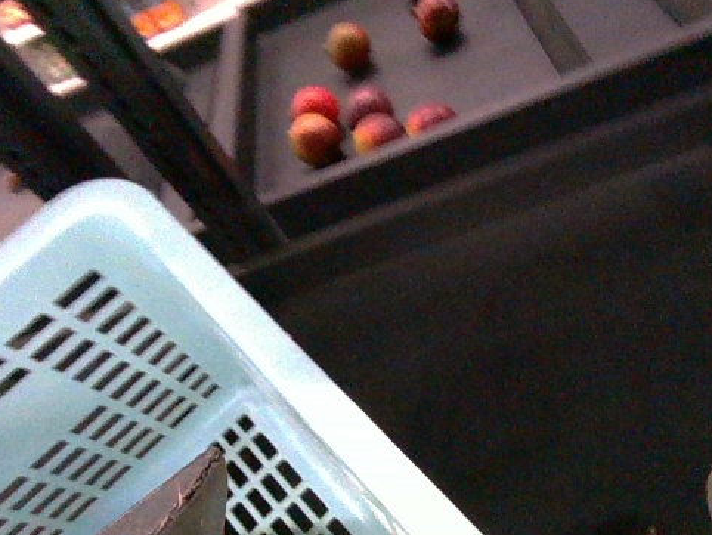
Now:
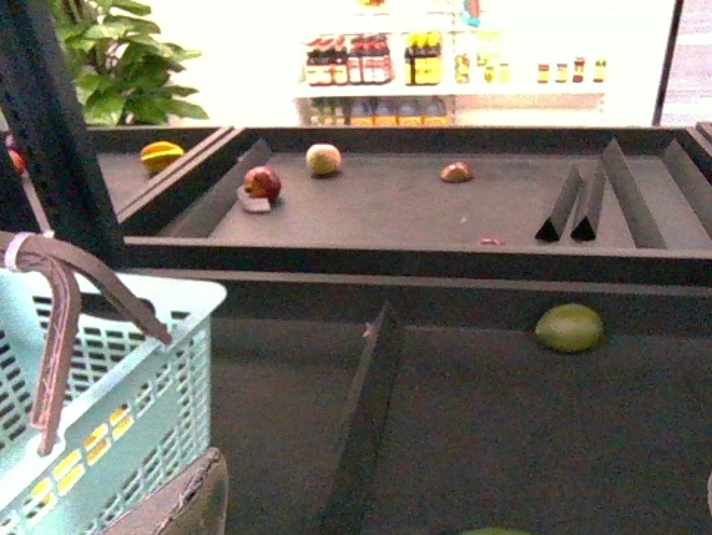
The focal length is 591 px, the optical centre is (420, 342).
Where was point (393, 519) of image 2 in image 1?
out of view
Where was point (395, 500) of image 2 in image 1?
out of view
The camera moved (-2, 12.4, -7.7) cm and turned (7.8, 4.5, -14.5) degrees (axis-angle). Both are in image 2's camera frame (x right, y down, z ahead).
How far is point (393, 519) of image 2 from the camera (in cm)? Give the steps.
In image 1: out of view, so can't triangulate
Depth by eye ~ 60.5 cm
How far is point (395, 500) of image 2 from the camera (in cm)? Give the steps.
In image 1: out of view, so can't triangulate
Depth by eye ~ 62.6 cm
